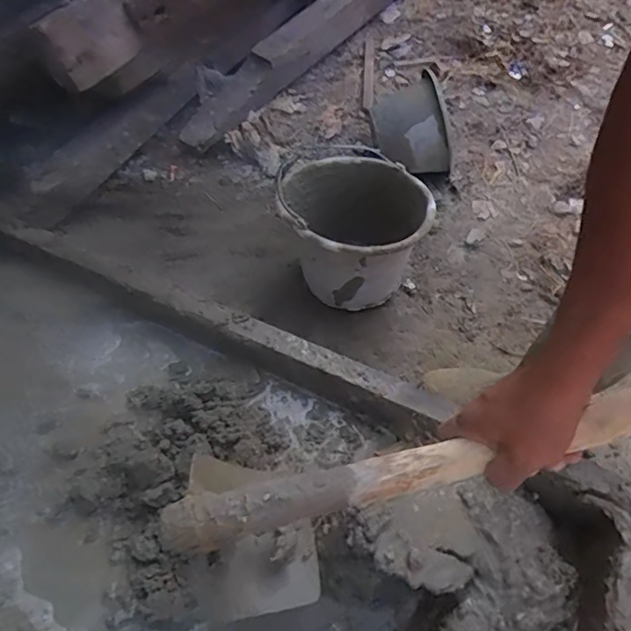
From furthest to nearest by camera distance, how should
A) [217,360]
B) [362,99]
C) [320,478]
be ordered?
[362,99] → [217,360] → [320,478]

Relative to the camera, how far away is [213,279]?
3.767 ft

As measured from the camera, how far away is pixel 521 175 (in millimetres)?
1393

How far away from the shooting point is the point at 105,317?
100.0 cm

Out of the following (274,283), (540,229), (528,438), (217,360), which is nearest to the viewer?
(528,438)

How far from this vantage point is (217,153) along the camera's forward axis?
1.369 m

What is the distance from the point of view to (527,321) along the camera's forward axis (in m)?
1.140

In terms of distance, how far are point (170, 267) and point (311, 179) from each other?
0.355 m

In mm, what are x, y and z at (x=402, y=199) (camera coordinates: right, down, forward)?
(183, -245, 1148)

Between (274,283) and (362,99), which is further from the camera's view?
(362,99)

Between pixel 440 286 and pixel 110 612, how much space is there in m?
0.848

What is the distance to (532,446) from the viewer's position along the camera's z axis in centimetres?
43.3

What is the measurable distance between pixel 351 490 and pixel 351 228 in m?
0.740

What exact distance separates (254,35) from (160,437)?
49.79 inches

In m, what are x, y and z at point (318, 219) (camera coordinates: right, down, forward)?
(0.006, -0.201, 1.129)

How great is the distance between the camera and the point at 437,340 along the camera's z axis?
108.9 cm

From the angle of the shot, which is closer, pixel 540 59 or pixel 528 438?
pixel 528 438

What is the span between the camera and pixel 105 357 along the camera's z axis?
0.981 meters

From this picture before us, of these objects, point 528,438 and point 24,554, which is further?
point 24,554

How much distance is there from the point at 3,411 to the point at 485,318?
92.2cm

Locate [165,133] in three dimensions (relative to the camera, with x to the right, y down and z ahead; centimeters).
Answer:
(-38.7, -47.1, 138.8)

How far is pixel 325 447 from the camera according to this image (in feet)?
2.888

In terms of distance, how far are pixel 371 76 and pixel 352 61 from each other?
4.03 inches
